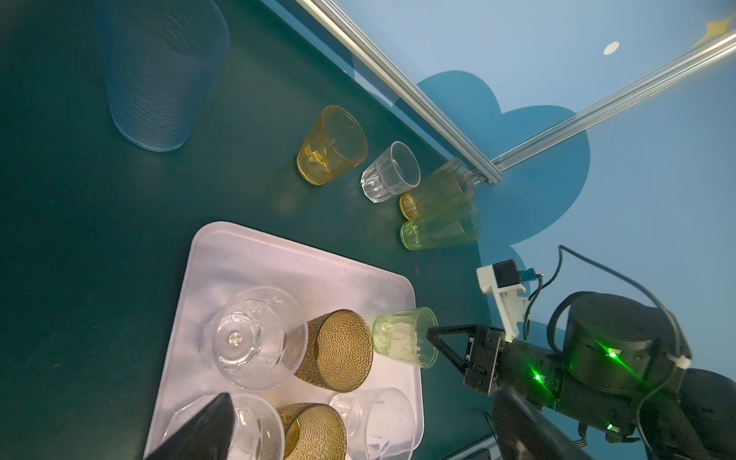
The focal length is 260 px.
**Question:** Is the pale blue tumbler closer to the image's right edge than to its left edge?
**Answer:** no

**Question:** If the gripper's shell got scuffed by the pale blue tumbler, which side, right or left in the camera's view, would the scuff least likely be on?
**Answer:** right

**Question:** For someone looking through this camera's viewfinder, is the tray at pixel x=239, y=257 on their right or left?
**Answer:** left

